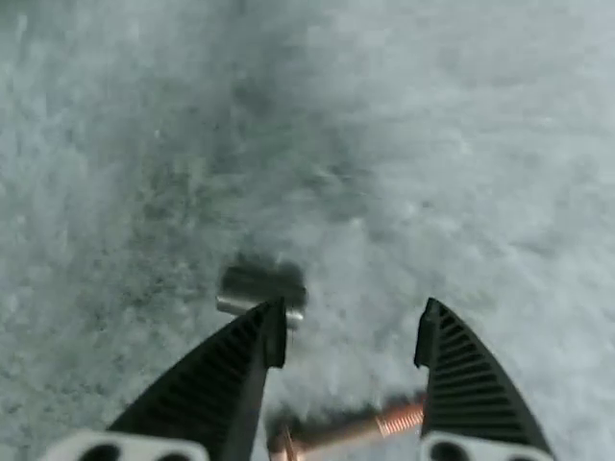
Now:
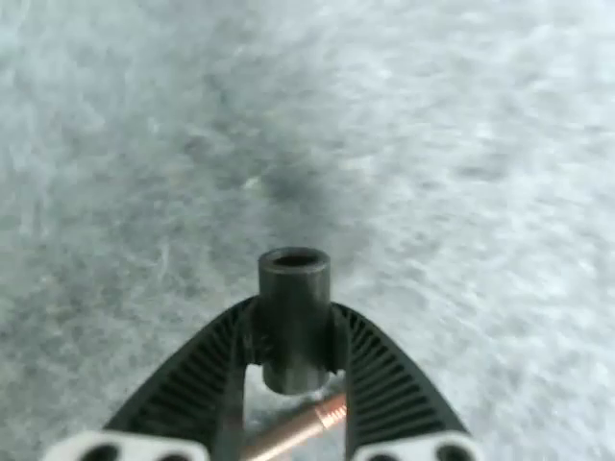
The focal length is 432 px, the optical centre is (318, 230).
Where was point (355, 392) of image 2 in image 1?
on the gripper
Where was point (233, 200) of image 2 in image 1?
[339, 226]
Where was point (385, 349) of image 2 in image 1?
on the gripper
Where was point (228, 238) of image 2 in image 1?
[328, 258]
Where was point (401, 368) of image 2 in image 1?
on the gripper
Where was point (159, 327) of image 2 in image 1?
hidden
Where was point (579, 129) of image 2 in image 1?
out of view
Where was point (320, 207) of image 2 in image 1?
[408, 248]
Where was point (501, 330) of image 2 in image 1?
[536, 385]
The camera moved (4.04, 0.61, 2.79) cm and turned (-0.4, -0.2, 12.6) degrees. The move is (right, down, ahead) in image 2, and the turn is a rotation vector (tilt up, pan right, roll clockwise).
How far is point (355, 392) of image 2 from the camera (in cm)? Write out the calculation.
In image 1: it moves with the camera, so can't triangulate
Depth ≈ 9.2 cm
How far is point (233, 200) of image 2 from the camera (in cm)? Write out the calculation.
In image 1: (339, 226)
Lens distortion: small
Corrected for the turn = (339, 226) rotated by (0.4, 0.2, -12.6) degrees = (339, 218)
Parallax in x = 339 − 233 = 106 px
Pixels from centre = 339 − 318 = 21 px
Depth = (focal length × move right − pixels from centre × move ahead) / parallax = (432 × 4.04 − 21 × 2.79) / 106 = (1745.28 − 58.59) / 106 = 1686.69 / 106 = 15.9 cm
